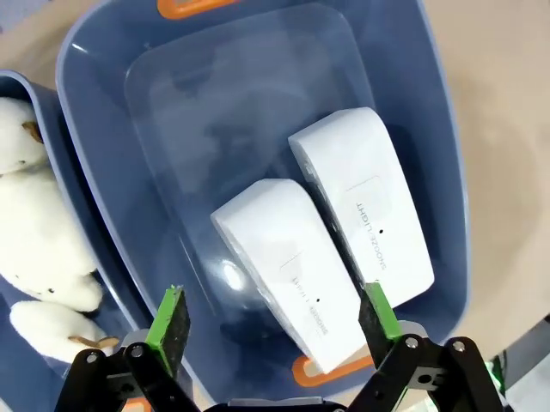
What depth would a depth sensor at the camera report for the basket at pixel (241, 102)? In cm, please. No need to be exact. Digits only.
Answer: 22
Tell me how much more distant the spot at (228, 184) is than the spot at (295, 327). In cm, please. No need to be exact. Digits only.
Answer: 5
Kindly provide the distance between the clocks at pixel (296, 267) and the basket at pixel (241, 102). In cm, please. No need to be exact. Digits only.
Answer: 13
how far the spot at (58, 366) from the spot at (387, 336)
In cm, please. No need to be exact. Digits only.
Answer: 34
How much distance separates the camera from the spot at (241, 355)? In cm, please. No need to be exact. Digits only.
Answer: 25
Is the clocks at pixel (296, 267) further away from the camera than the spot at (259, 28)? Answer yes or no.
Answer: No.
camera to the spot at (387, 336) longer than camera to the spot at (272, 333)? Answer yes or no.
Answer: No.
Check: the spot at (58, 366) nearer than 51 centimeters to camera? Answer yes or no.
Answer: Yes.
